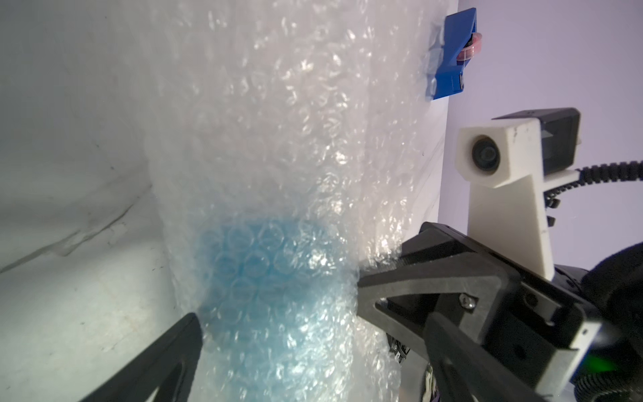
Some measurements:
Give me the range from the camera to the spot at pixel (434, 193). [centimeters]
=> That's 55.3 centimeters.
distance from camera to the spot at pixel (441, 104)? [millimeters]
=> Depth: 505 millimeters.
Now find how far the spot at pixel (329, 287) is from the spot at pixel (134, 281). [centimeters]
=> Approximately 10.3 centimeters.
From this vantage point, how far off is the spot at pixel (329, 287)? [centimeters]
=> Its depth is about 9.9 centimeters.
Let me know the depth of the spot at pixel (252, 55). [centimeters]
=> Depth: 6.4 centimeters.
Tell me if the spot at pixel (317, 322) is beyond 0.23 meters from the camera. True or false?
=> False
